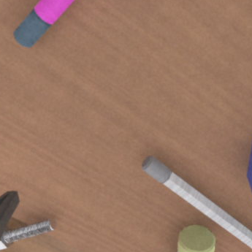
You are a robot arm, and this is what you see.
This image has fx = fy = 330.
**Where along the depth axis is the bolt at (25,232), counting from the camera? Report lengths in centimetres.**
~16.8 cm.

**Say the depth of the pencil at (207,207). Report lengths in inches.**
~5.8 in.

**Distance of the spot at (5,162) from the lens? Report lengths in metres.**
~0.155 m.

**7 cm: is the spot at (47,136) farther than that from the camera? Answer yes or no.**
Yes.

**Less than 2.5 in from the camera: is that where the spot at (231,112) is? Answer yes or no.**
No.

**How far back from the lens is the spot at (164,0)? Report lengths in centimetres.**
~11.2 cm.

